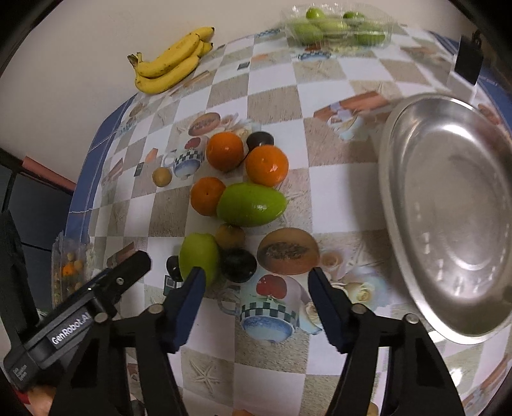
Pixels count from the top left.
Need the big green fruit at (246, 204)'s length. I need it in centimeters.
About 5.1cm.

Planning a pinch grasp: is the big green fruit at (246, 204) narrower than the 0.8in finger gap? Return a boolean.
False

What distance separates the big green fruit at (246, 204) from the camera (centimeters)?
About 14.9cm.

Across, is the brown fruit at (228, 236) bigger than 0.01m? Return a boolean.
True

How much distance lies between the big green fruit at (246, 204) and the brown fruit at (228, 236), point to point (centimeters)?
About 3.1cm.

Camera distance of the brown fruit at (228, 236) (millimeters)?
About 160mm.

